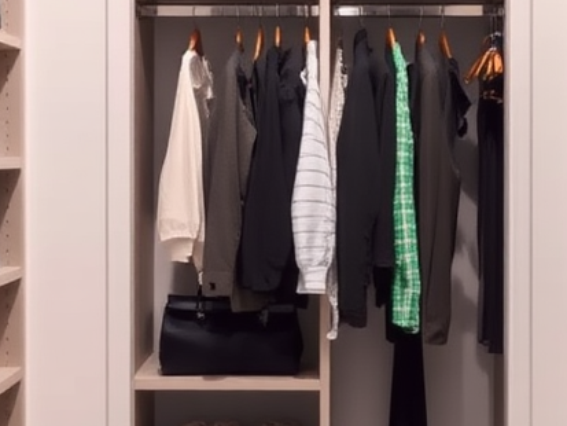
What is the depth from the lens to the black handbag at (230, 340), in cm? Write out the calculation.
Edges: (159, 335), (302, 335)
Actual size parallel to the image plane ≈ 37.3 cm
Size in the image = 302 - 159 = 143 px
Focal length ≈ 1150 px
Depth = focal length · actual size / size in the image = 1150 · 37.3 / 143 = 300.0 cm
